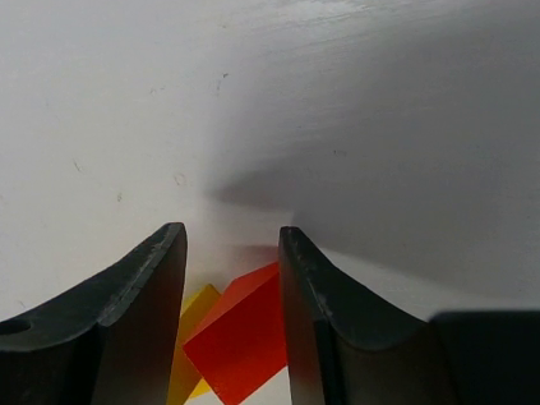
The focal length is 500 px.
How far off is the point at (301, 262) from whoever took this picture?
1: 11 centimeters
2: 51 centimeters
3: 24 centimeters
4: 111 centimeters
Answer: 1
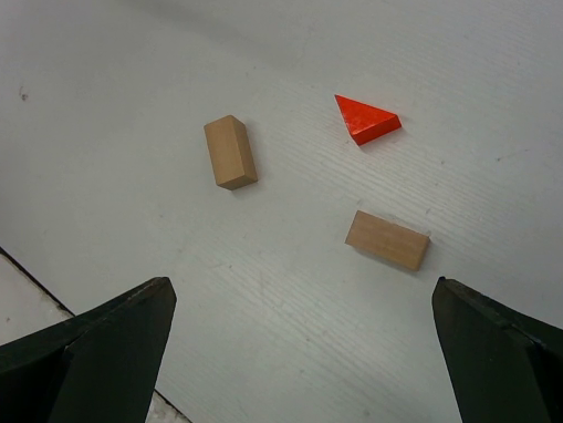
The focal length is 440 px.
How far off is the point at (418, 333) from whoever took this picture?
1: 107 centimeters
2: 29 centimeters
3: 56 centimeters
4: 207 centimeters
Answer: 2
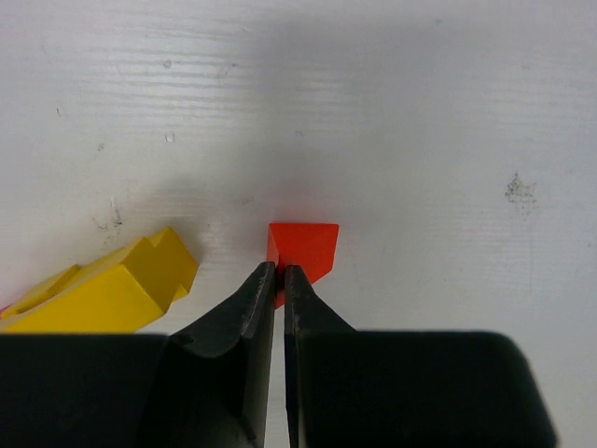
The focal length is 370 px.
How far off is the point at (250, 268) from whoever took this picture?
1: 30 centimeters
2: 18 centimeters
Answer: 2
